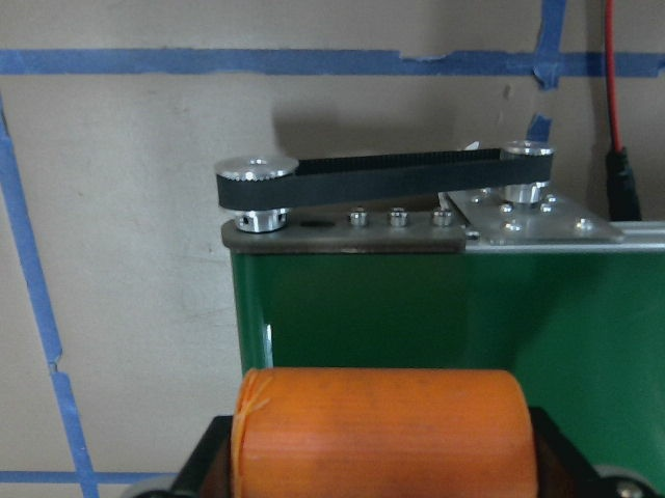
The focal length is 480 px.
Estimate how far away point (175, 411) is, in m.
0.275
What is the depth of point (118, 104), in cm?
20.9
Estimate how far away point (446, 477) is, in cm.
13.2
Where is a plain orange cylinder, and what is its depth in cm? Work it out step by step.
Position in the image: (326, 433)
Endpoints: (232, 432), (531, 432)
Apparent size = 531 − 232 = 299 px
Actual size ≈ 8.3 cm
Distance from the camera = focal length × actual size ÷ apparent size = 480 × 8.3 ÷ 299 = 13.3 cm
